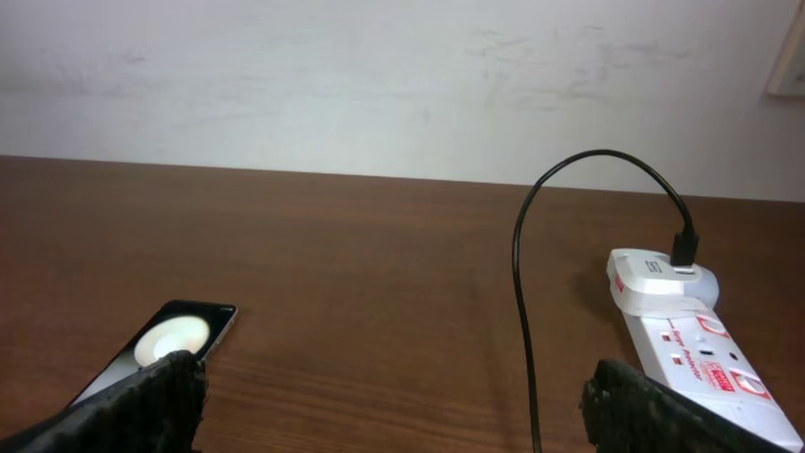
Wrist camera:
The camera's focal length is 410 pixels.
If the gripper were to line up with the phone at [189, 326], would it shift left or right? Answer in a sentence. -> The phone at [189, 326] lies to the gripper's left.
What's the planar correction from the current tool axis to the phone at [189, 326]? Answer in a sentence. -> In the gripper frame, pointing the fingers straight at the phone at [189, 326] calls for a shift of 18.0cm left and 15.0cm down.
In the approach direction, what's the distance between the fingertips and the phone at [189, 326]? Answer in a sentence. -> Along the tool axis, the phone at [189, 326] sits beyond the tool tip by 20.6cm.
